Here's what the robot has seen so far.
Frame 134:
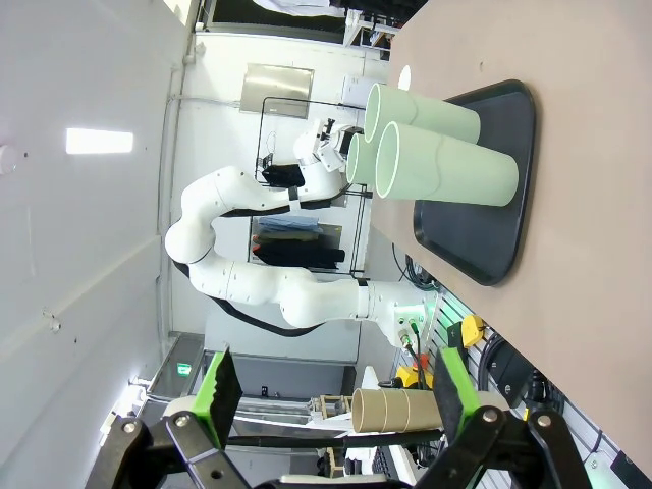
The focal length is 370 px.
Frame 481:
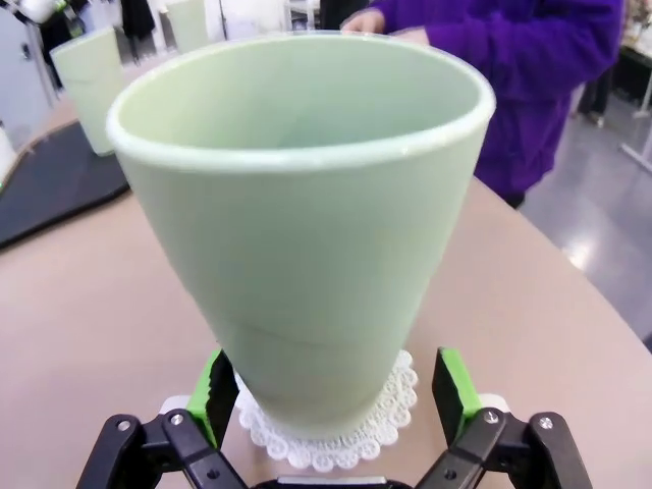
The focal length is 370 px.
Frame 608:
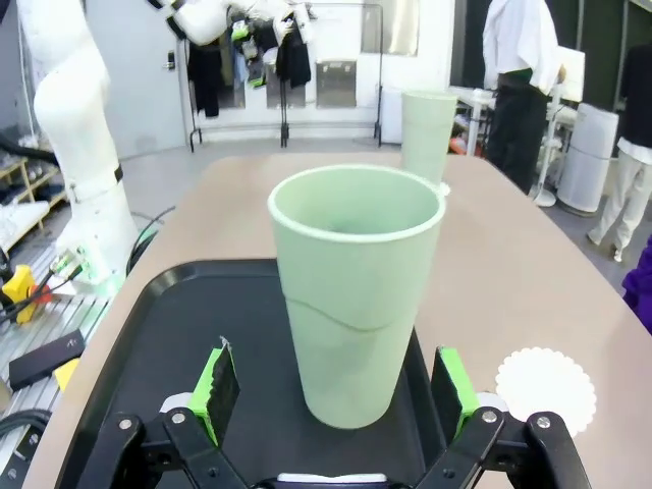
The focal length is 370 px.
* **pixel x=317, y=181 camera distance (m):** 0.2
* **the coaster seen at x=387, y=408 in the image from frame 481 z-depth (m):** 0.2
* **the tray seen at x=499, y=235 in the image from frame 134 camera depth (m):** 0.4
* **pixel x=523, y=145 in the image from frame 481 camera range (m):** 0.5
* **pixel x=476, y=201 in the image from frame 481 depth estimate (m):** 0.3
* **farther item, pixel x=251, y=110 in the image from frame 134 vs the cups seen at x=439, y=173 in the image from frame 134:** pixel x=251, y=110 in the image from frame 134
